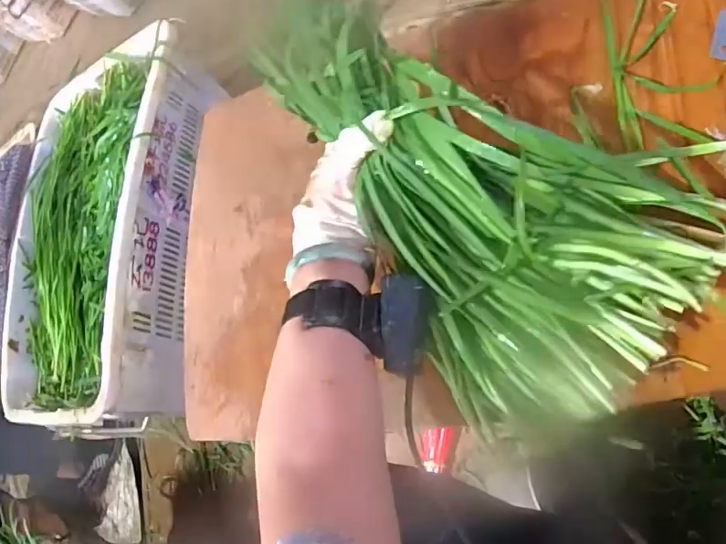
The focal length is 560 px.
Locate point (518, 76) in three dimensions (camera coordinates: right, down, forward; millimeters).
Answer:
(134, -181, 481)

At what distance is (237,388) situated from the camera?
569 millimetres

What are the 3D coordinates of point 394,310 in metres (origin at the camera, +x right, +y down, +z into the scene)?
(0.022, 0.027, 0.390)

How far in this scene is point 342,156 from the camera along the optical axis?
422 millimetres

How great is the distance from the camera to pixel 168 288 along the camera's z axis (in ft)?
2.873

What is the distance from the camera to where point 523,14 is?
1.633 ft

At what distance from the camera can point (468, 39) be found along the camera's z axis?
0.521m

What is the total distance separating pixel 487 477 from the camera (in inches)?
30.90

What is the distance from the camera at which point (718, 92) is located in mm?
383

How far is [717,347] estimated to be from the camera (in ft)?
1.135

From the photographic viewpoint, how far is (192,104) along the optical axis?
96.8 centimetres
